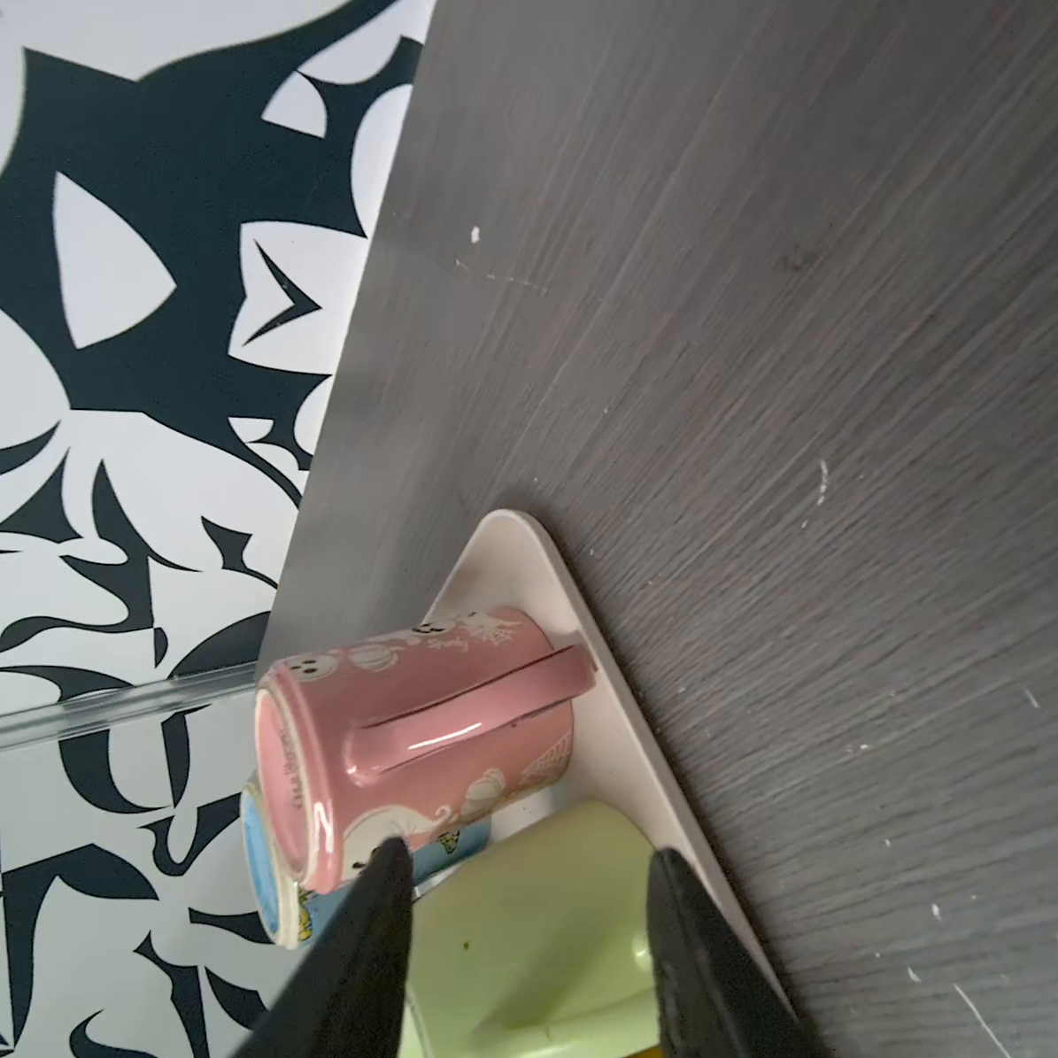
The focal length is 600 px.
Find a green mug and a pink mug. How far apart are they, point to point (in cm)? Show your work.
Green mug: at (528, 968), depth ≈ 19.7 cm
Pink mug: at (410, 728), depth ≈ 21.2 cm
Difference across the image ≈ 8.2 cm
Depth difference = 21.2 - 19.7 = 1.5 cm
Straight-line distance = √(difference across the image² + depth difference²) = √(8.2² + 1.5²) = 8.3 cm
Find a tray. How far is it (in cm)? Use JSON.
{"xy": [510, 569], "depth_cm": 29.9}
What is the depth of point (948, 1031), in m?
0.159
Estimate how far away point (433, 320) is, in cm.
34.4
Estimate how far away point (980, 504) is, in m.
0.141
